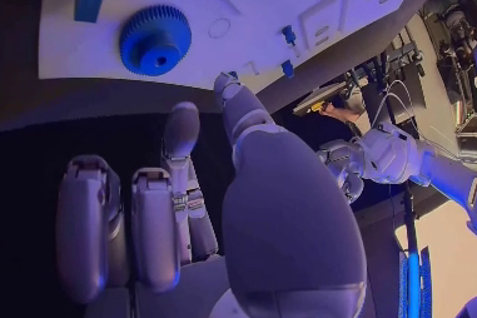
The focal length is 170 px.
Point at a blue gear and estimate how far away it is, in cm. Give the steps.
Pixel: (153, 41)
Opposite edges: (155, 6), (155, 75)
Size in pixels = 75 - 6 = 69 px
Actual size ≈ 4.5 cm
Depth = focal length · actual size / size in pixels = 170 · 4.5 / 69 = 11.1 cm
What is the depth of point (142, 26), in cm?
9.4
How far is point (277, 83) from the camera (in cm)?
37.8
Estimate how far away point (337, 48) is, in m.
0.290
